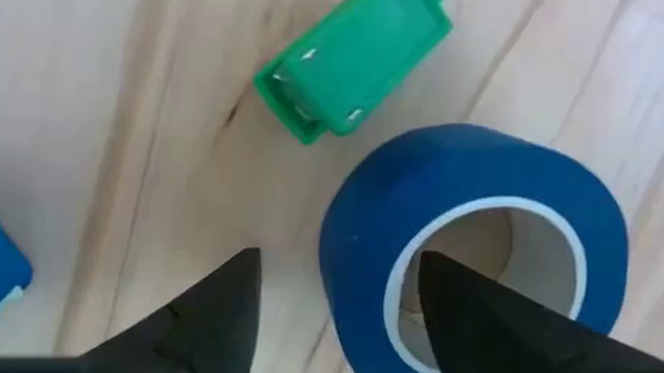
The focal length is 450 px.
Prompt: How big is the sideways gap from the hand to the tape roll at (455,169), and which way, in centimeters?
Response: 1.7 right

